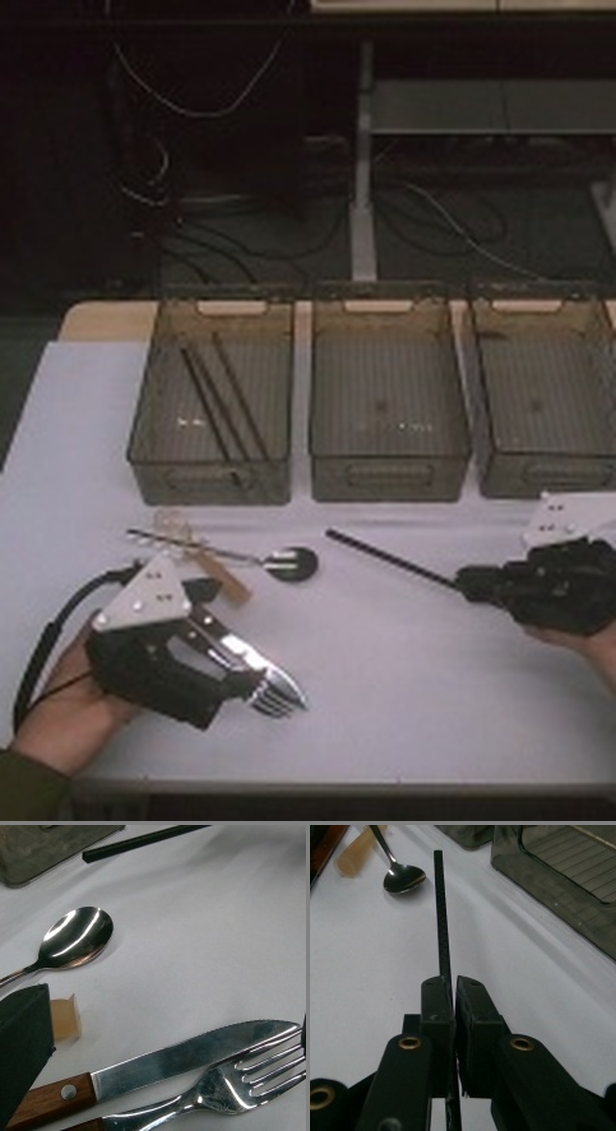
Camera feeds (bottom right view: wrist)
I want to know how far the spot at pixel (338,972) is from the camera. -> 186 mm
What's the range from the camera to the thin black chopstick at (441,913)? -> 120 mm
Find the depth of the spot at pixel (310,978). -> 183 mm
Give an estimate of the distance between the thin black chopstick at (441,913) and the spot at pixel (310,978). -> 120 mm
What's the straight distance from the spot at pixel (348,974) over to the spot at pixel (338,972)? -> 8 mm
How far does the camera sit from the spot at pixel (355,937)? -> 204 mm
